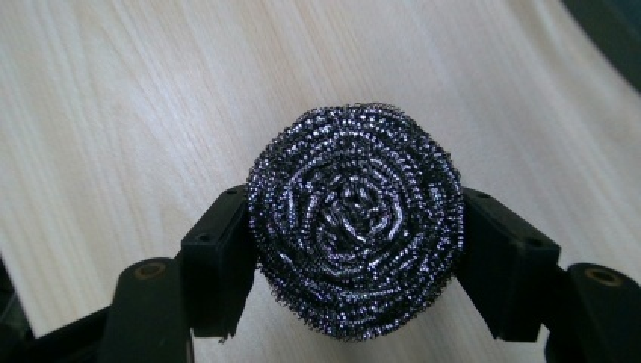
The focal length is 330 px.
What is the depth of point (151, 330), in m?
0.050
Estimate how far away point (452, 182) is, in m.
0.072
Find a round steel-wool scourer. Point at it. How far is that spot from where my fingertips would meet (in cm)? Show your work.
Where the fingertips would meet: pixel (345, 200), depth ≈ 11.2 cm
Round steel-wool scourer: pixel (354, 195), depth ≈ 6.7 cm
Forward = object depth - fingertip depth = 6.7 - 11.2 = -4.5 cm
Right of the fingertips ≈ -0.2 cm
Down from the fingertips ≈ -0.4 cm
Distance = sqrt(forward^2 + right^2 + down^2) = sqrt((-4.5)^2 + (-0.2)^2 + (-0.4)^2) = 4.5 cm
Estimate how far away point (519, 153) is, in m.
0.119
